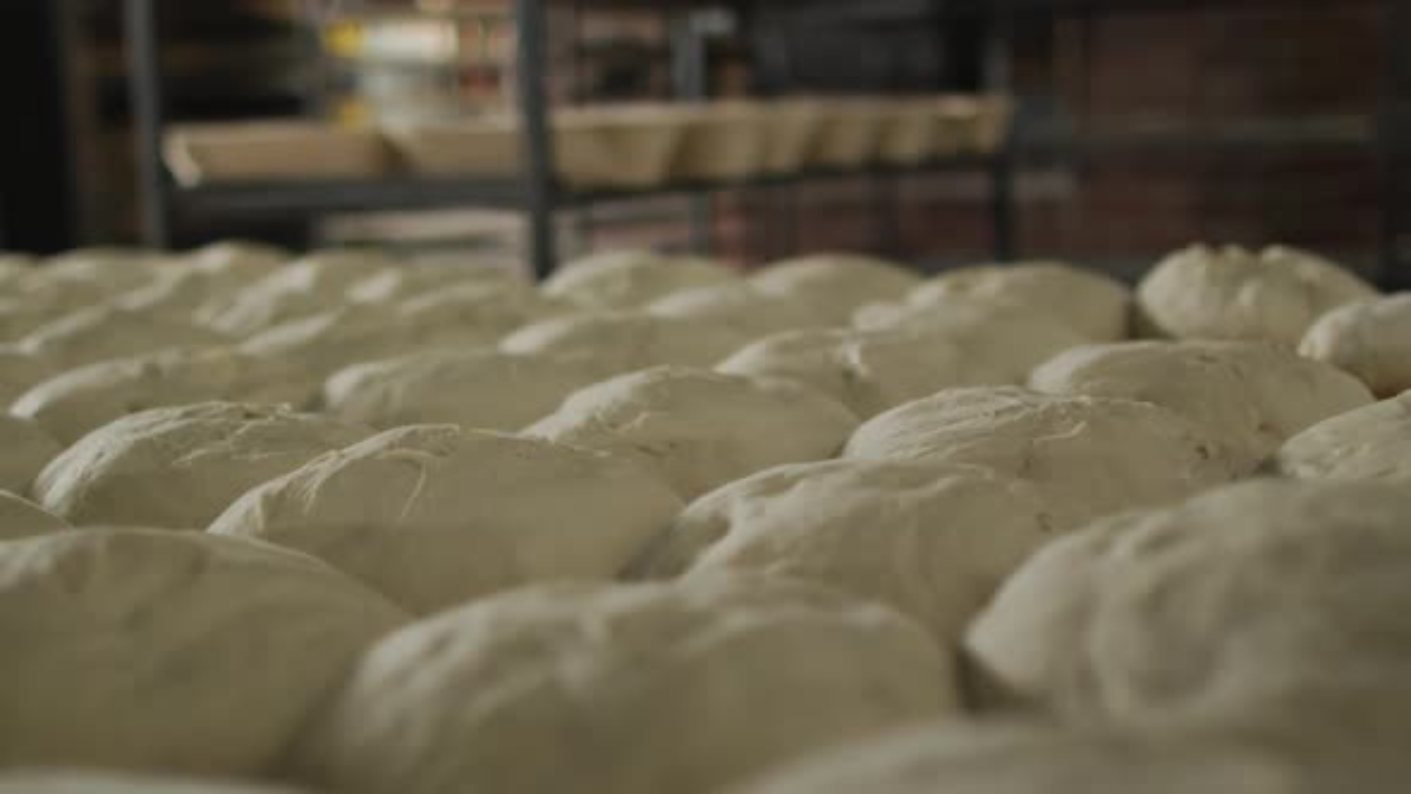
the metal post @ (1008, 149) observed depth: 337.7 centimeters.
